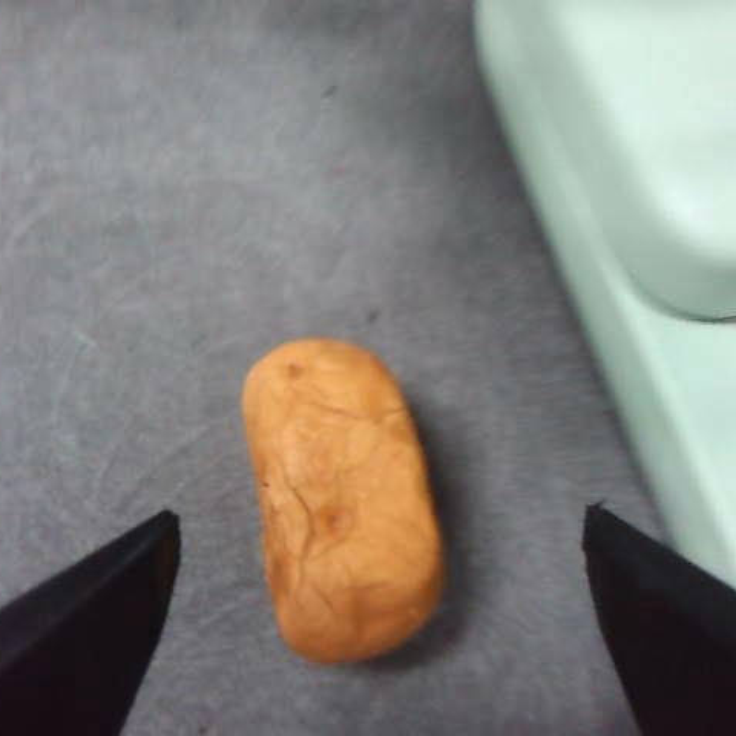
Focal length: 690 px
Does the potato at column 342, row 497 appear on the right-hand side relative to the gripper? nope
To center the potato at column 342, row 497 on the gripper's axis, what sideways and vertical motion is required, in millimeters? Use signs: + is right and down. -11, 26
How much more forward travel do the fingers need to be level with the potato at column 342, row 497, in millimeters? 53
